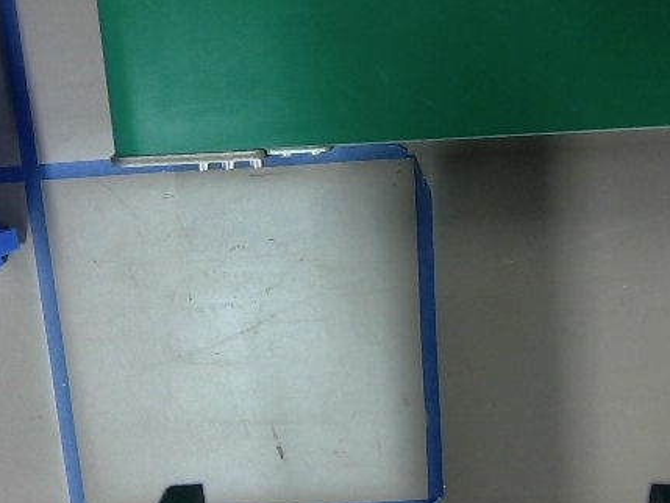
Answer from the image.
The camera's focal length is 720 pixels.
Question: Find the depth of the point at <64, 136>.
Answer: roughly 44.6 centimetres

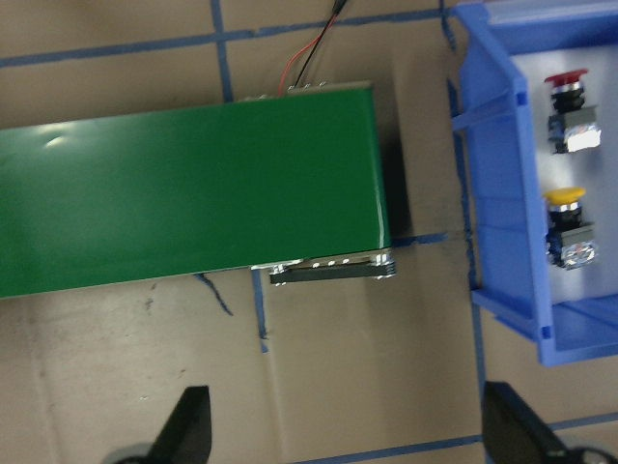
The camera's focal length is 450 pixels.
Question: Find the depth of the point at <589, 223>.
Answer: roughly 44.1 centimetres

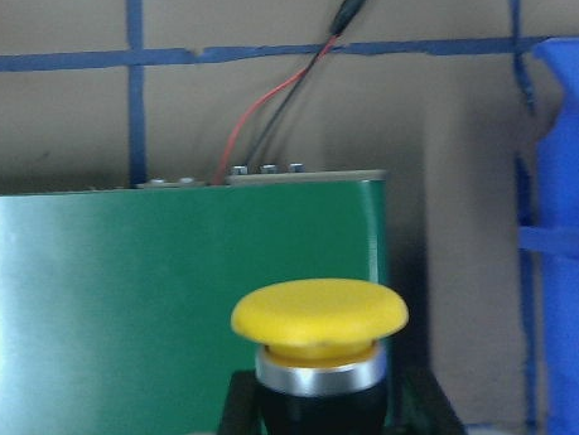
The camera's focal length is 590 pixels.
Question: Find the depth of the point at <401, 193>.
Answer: roughly 36.2 centimetres

